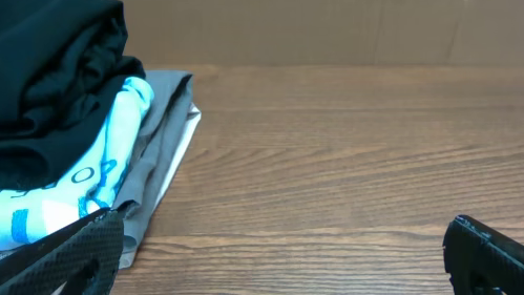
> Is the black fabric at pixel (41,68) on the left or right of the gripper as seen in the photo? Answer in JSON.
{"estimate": "left"}
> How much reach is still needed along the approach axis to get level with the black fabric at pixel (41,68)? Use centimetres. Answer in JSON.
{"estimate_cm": 16.0}
